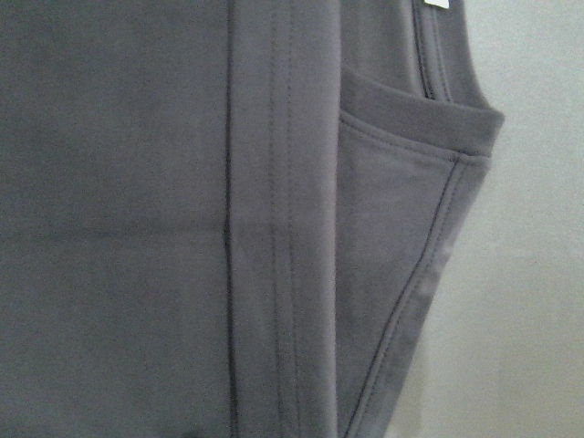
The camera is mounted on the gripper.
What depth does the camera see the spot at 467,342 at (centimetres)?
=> About 16.6 centimetres from the camera.
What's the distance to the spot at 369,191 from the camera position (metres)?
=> 0.158 metres or so.
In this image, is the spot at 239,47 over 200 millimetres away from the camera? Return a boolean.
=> false
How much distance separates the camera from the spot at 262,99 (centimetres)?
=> Estimated at 14.9 centimetres.
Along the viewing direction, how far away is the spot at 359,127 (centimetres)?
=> The depth is 15.6 centimetres.
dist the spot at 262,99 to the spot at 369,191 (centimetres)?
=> 5.1 centimetres
